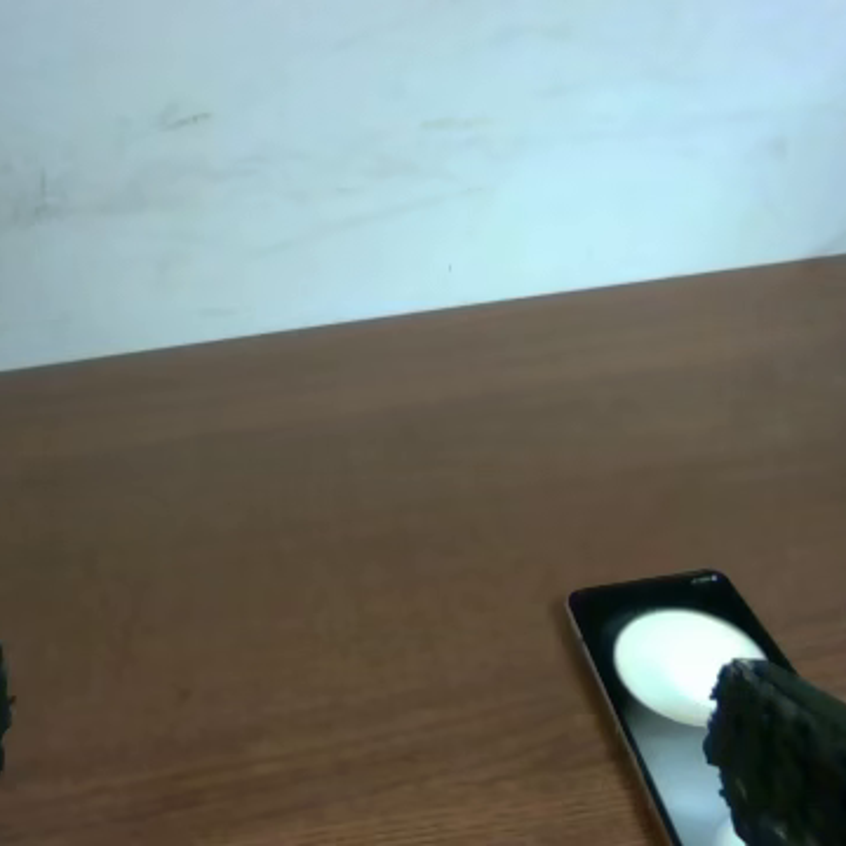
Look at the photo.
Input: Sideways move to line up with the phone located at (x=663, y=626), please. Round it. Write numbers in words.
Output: right: twelve centimetres
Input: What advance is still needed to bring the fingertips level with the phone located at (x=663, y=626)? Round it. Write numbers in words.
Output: seventeen centimetres
